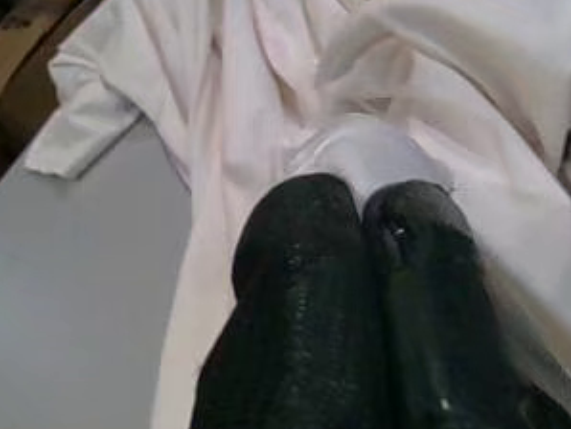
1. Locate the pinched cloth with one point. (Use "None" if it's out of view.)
(370, 161)
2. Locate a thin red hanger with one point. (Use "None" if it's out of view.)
None
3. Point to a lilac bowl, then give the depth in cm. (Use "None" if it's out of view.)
None
